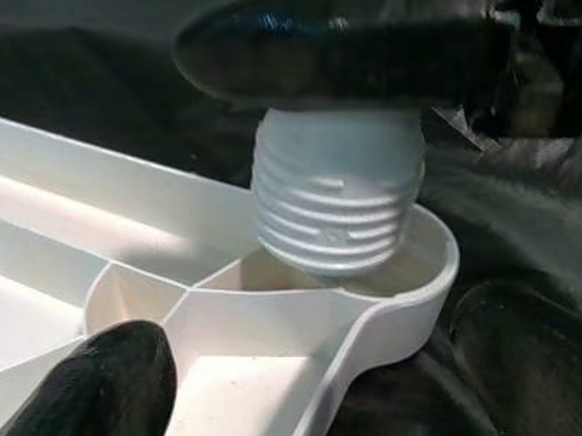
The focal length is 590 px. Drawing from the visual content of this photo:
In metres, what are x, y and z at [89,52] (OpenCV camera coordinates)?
(-0.122, -0.099, 0.352)

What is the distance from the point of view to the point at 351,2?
10.1 centimetres

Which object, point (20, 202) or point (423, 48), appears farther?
point (20, 202)

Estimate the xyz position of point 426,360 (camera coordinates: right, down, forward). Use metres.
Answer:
(0.048, 0.051, 0.208)

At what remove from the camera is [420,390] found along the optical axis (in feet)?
0.65

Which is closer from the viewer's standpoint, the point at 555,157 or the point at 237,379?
the point at 237,379

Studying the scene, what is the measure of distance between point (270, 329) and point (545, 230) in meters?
0.16

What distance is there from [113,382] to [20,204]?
20.3 centimetres

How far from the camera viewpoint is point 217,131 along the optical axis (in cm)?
30.8

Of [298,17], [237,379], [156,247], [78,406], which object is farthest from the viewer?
[156,247]

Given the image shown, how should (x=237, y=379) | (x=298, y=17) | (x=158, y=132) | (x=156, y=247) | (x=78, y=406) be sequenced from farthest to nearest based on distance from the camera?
1. (x=158, y=132)
2. (x=156, y=247)
3. (x=237, y=379)
4. (x=298, y=17)
5. (x=78, y=406)

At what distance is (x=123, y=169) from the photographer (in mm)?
231

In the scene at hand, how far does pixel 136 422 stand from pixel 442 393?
145 mm

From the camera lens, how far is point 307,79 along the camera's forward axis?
10.8 cm

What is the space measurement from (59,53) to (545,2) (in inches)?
12.16

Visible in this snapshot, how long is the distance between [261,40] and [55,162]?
169 millimetres

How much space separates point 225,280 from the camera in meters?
0.18

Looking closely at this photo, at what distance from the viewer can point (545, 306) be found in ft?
0.28

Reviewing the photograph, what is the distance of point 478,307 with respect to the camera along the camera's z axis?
9.7 centimetres

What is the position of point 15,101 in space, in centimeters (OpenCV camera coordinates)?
(-15.0, -6.3, 31.2)

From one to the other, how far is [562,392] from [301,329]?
0.11 m

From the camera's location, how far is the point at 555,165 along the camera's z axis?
30.4 cm

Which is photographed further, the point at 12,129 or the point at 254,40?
the point at 12,129
